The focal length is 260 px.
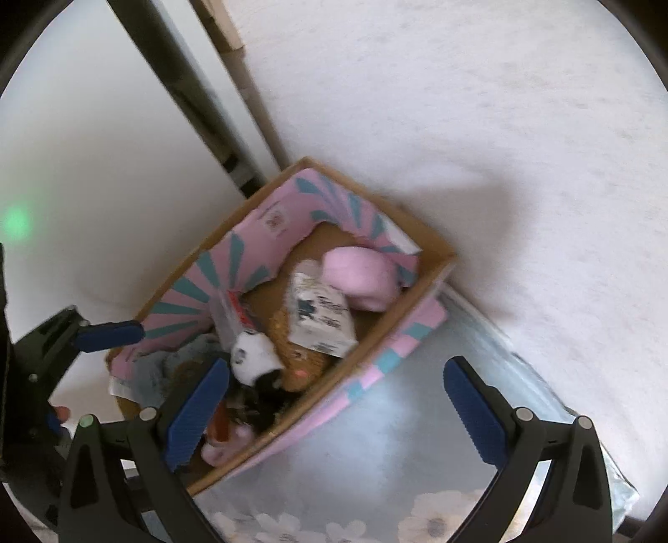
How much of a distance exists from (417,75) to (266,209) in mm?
172

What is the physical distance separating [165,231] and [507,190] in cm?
28.8

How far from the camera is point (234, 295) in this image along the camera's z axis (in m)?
0.25

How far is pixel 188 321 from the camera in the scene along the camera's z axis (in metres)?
0.23

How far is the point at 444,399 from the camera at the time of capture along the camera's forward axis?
0.669ft

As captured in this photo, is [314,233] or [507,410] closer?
[507,410]

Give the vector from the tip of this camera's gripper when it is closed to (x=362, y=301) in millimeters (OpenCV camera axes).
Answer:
(25, -20, 88)

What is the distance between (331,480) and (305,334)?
0.527 feet

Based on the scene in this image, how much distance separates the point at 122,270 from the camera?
204 mm

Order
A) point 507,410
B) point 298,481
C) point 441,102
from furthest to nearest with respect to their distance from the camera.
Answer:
point 298,481, point 441,102, point 507,410

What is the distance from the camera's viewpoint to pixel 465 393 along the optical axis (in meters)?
0.08

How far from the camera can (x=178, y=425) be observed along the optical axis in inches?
2.40

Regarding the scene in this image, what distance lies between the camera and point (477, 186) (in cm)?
11.9

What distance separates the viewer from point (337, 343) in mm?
172

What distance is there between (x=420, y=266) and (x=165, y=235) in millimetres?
246

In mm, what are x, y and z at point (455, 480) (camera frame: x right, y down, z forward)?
(117, 188, 167)

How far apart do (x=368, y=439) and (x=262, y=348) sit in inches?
5.20

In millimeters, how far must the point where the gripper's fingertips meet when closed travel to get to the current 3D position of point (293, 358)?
60

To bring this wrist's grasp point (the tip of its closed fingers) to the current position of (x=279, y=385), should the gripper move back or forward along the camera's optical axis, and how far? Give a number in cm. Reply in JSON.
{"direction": "forward", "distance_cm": 4.4}

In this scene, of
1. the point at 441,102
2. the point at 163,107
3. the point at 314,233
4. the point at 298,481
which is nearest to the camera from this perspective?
the point at 441,102

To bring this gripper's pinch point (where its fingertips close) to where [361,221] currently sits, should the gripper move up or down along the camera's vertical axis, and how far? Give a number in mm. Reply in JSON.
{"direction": "up", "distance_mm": 88}

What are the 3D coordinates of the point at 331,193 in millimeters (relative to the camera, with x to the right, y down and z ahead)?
(0, -79, 220)

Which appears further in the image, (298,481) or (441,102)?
(298,481)

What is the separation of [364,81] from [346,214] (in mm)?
125

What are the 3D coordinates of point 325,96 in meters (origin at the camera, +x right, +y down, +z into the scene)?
(-0.005, -0.132, 0.148)

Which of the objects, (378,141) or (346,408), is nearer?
(378,141)

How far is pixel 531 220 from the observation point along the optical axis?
102mm
